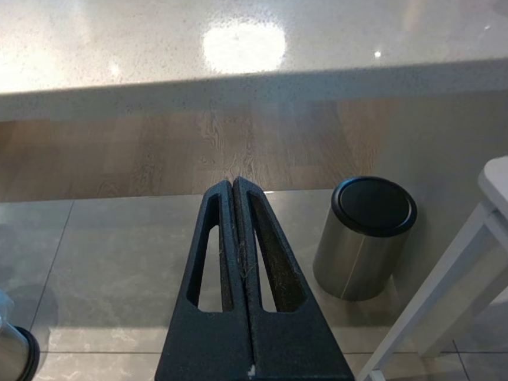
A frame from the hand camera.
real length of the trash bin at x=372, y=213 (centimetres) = 35.3
